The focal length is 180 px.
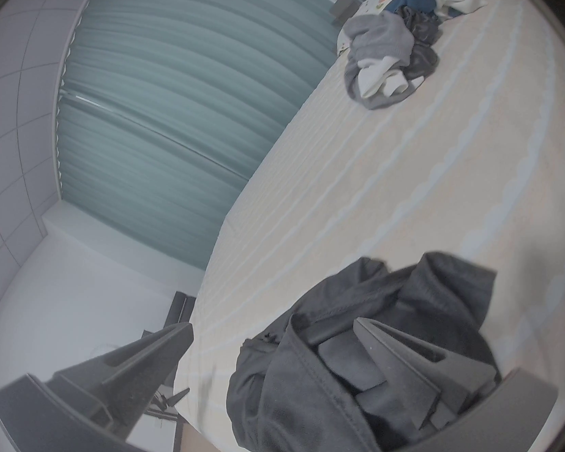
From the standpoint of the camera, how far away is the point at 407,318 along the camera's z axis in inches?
4.10

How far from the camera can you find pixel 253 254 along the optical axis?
499 mm

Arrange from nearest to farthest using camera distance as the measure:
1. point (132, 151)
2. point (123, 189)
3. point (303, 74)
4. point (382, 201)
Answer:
1. point (382, 201)
2. point (303, 74)
3. point (132, 151)
4. point (123, 189)

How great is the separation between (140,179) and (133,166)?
0.167 m

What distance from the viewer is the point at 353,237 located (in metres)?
0.218

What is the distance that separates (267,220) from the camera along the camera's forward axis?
525 millimetres

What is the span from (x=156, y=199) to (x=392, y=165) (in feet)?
7.085

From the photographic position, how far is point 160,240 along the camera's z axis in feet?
6.791

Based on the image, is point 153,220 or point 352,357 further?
point 153,220

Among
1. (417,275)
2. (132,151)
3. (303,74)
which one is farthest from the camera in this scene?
(132,151)

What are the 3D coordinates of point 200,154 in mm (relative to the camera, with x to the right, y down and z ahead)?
(-747, -667, 1471)

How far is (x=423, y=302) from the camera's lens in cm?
9.9

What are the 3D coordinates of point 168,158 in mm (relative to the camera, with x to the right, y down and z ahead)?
(-1087, -664, 1449)

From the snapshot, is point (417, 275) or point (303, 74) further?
point (303, 74)

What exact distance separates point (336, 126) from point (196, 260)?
249.8 centimetres

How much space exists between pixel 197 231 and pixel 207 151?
1002 mm

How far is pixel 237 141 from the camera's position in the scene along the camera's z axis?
143.5 centimetres

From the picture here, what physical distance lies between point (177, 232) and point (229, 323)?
1999 mm

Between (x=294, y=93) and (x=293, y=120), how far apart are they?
1.299 ft

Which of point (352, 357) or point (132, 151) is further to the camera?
point (132, 151)

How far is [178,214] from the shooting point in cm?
184.5

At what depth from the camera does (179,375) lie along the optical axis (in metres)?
0.556

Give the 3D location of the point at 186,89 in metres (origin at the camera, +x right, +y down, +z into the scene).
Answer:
(-0.754, -1.125, 1.104)
